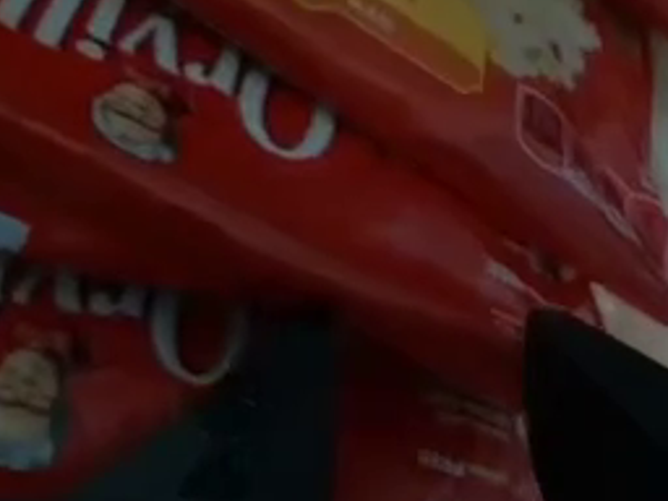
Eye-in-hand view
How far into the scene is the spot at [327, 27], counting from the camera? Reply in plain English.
Roughly 11.6 cm.
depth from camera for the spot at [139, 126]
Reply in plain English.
Its depth is about 10.0 cm.
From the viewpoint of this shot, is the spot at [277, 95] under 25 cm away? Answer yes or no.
Yes.
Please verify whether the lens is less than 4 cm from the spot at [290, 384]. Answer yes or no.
No.
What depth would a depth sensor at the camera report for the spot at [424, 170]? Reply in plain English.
Around 12.1 cm.
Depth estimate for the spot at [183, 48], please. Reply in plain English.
That's 10.8 cm.
